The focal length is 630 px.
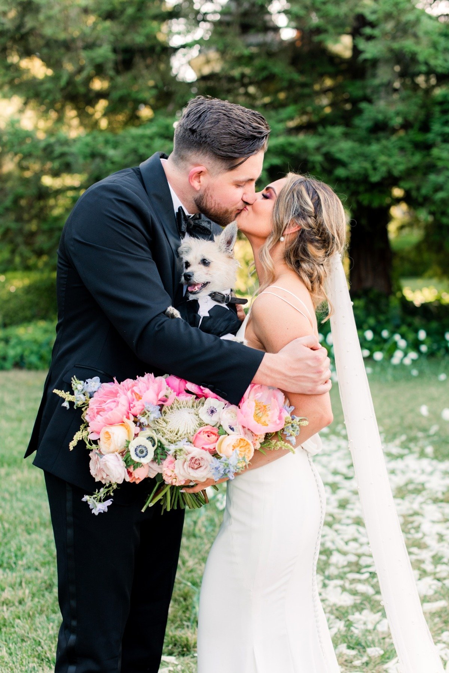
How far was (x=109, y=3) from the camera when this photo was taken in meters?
10.1

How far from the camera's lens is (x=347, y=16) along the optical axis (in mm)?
9844

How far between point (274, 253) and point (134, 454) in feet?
3.57

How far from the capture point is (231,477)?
2.23 meters

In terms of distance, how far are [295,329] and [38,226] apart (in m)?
9.96

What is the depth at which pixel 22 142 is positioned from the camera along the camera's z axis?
34.2ft

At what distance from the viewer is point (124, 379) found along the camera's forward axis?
2.52 metres

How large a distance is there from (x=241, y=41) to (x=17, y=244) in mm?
5275

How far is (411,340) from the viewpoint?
11594mm

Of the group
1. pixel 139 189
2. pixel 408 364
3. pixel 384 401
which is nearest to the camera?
pixel 139 189

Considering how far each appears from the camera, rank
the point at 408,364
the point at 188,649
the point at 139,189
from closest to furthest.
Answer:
the point at 139,189, the point at 188,649, the point at 408,364

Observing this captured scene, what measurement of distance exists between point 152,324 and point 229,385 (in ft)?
1.19

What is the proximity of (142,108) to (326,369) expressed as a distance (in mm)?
9894

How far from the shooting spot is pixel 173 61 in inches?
416

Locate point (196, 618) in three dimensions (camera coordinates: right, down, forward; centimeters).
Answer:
(-17, 175, 388)

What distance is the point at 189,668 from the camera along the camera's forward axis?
3.39 m

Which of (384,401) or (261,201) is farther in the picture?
(384,401)

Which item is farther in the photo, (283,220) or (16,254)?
(16,254)

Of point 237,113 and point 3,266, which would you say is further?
point 3,266

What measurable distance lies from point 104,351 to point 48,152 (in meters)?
8.92

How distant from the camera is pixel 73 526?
2.46 m

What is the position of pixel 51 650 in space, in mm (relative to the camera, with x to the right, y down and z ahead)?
(-958, 1738, 3465)

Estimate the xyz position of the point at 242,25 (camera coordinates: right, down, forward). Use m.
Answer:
(0.30, -5.20, 10.46)
